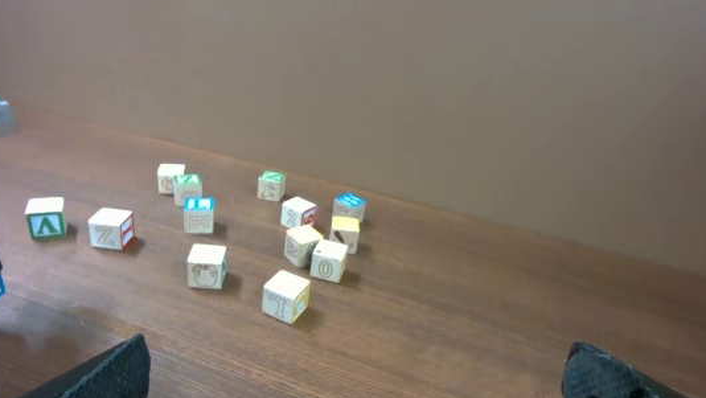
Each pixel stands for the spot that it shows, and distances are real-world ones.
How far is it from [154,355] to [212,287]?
8.6 cm

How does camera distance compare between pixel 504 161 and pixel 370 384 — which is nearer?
pixel 370 384

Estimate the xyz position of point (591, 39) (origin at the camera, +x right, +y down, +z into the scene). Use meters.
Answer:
(0.279, -0.187, 0.498)

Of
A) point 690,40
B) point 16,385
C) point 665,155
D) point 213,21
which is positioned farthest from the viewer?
point 213,21

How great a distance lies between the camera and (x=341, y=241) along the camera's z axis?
1.560 feet

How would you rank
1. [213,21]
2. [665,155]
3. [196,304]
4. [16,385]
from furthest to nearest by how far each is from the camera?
[213,21]
[665,155]
[196,304]
[16,385]

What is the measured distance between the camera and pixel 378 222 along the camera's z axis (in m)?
0.56

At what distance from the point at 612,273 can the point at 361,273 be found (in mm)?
322

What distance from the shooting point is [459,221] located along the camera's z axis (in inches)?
23.43

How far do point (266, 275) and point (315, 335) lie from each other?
0.09 meters

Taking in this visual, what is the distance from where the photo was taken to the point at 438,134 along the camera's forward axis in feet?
1.94

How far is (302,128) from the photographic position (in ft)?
2.12

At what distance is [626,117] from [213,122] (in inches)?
22.86

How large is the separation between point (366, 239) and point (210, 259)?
19.4 cm

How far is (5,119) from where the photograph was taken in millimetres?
311

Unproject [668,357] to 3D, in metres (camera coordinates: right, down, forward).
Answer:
(0.295, 0.149, 0.392)

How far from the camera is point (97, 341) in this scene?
31.9 centimetres

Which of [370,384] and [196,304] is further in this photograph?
[196,304]

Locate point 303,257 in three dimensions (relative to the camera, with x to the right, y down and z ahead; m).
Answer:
(-0.051, 0.060, 0.438)

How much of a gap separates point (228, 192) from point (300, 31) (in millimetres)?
242

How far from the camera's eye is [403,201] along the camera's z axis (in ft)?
2.07

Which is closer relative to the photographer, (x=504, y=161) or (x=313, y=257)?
(x=313, y=257)

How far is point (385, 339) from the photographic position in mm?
364
